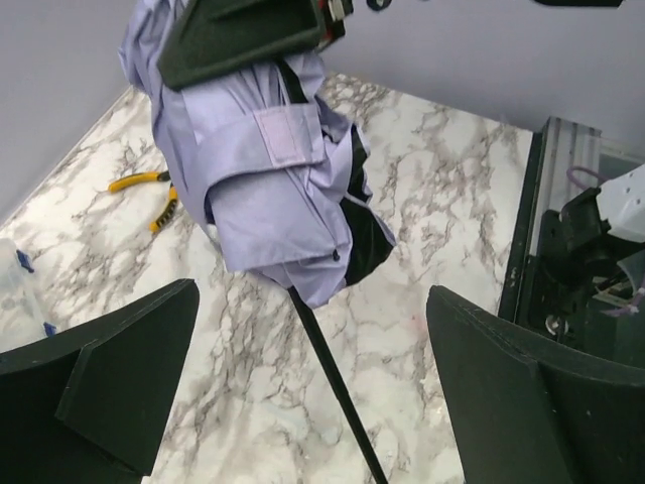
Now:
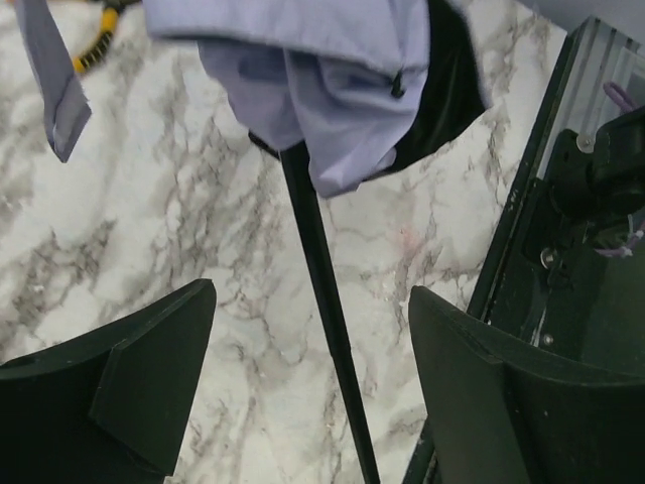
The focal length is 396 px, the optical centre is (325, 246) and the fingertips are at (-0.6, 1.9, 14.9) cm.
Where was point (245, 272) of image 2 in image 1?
[285, 368]
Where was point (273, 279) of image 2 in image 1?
[309, 371]
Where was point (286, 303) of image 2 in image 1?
[321, 390]
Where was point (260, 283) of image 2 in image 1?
[298, 376]
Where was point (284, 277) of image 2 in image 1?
[318, 369]
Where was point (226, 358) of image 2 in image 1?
[275, 444]
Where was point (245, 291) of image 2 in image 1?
[286, 384]
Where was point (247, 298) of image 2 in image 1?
[288, 390]
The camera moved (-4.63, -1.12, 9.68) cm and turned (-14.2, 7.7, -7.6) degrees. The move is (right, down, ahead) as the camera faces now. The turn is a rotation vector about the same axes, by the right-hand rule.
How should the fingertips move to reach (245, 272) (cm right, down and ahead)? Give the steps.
Match in image 1: (285, 368)
Lens distortion: small
With the camera's turn undone = (285, 368) rotated by (14.2, -7.7, 7.6) degrees = (224, 258)
Disparity in x = 224 - 245 = -21 px
Pixels from centre = 224 - 325 = -101 px
Depth = (focal length * move right - pixels from centre * move ahead) / disparity = (396 * (-4.63) - (-101) * 9.68) / (-21) = (-1833.48 - (-977.68)) / (-21) = -855.8 / (-21) = 40.8 cm
Right of the camera = (x - centre x) * depth / focal length = (245 - 325) * 40.8 / 396 = -8.2 cm
Down from the camera = (y - centre y) * depth / focal length = (272 - 246) * 40.8 / 396 = 2.7 cm
Offset = (right, down, depth) - fingertips = (-8.2, 2.7, 40.8) - (-0.6, 1.9, 14.9) = (-7.6, 0.8, 25.9) cm
Between the fingers? no
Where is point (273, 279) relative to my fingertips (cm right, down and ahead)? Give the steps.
Match in image 1: (309, 371)
Lens distortion: small
With the camera's turn undone = (309, 371) rotated by (14.2, -7.7, 7.6) degrees = (247, 264)
Disparity in x = 247 - 273 = -26 px
Pixels from centre = 247 - 325 = -78 px
Depth = (focal length * move right - pixels from centre * move ahead) / disparity = (396 * (-4.63) - (-78) * 9.68) / (-26) = (-1833.48 - (-755.04)) / (-26) = -1078.44 / (-26) = 41.5 cm
Right of the camera = (x - centre x) * depth / focal length = (273 - 325) * 41.5 / 396 = -5.4 cm
Down from the camera = (y - centre y) * depth / focal length = (279 - 246) * 41.5 / 396 = 3.5 cm
Offset = (right, down, depth) - fingertips = (-5.4, 3.5, 41.5) - (-0.6, 1.9, 14.9) = (-4.8, 1.6, 26.6) cm
Between the fingers? no
